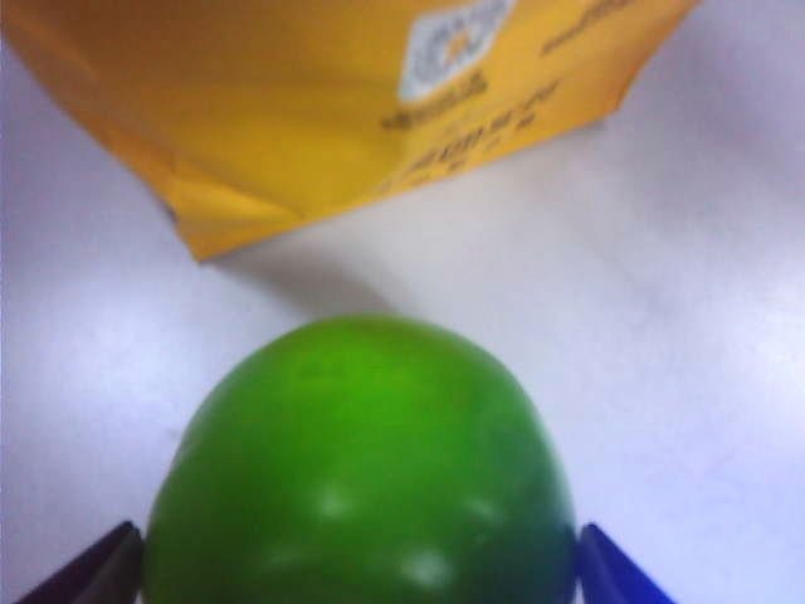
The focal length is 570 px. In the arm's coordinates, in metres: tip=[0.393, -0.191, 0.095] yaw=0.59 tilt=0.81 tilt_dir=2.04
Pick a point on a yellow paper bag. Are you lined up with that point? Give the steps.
Yellow paper bag: pixel (269, 116)
Spot straight below the gripper: (357, 532)
Offset right in the picture ≈ -0.018 m
Offset up in the picture ≈ 0.061 m
Picture right, in the arm's axes = (cos(yaw), sin(yaw)) = (cos(0.59), sin(0.59)) = (0.831, 0.556)
Picture up, in the arm's axes = (-sin(yaw), cos(yaw)) = (-0.556, 0.831)
Move = offset right · picture right + offset up · picture up = -0.018 · (0.831, 0.556) + 0.061 · (-0.556, 0.831) = (-0.049, 0.041) m
Target = tip + move = (0.393, -0.191) + (-0.049, 0.041) = (0.344, -0.150) m
Distance to move = √((-0.049)² + 0.041²) = 0.064 m
Lined up (within 0.02 m)? 0.064 ≥ 0.02, so no
